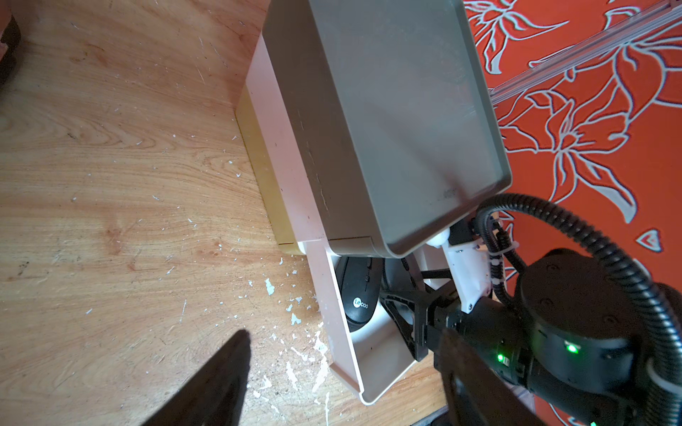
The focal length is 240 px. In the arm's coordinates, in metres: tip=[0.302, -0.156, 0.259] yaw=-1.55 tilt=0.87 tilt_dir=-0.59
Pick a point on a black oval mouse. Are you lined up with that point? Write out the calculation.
Black oval mouse: at (358, 271)
Spot straight below the gripper: (233, 287)
Offset right in the picture ~ 0.111 m
Offset up in the picture ~ 0.019 m
Picture right, in the arm's axes = (cos(yaw), sin(yaw)) = (cos(-1.55), sin(-1.55)) = (0.021, -1.000)
Picture up, in the arm's axes = (-sin(yaw), cos(yaw)) = (1.000, 0.021)
Move = offset right * picture right + offset up * picture up = 0.111 * (0.021, -1.000) + 0.019 * (1.000, 0.021) = (0.021, -0.111) m
Goal = tip + move = (0.302, -0.156) + (0.021, -0.111) = (0.323, -0.267) m
Length of the move = sqrt(0.021**2 + (-0.111)**2) = 0.113 m
Lined up (within 0.02 m)? 0.113 >= 0.02, so no
